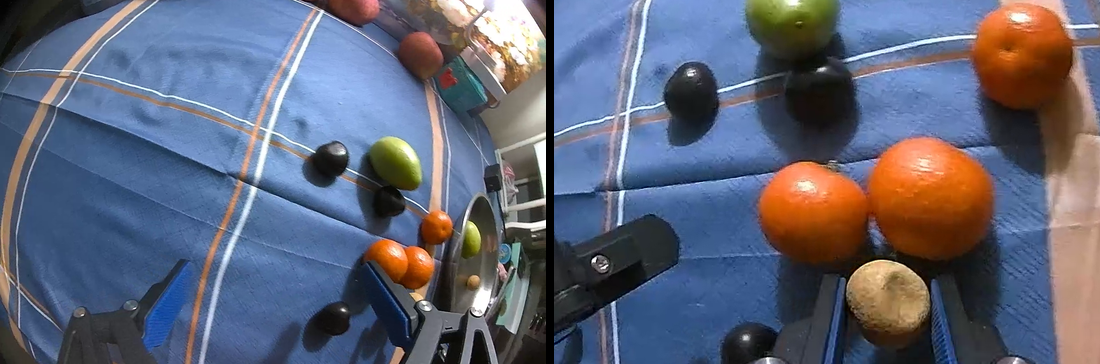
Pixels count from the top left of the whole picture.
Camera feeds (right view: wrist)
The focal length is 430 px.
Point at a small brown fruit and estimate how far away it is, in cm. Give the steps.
Location: (887, 302)
Opposite edges: (856, 323), (923, 281)
Size in pixels = sqrt((923 - 856)^2 + (323 - 281)^2) = 79 px
True size ≈ 2.2 cm
Distance from the camera = focal length * true size / size in pixels = 430 * 2.2 / 79 = 12.0 cm
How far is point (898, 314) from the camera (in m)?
0.114
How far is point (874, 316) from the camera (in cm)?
11.4
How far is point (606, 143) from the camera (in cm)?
19.6
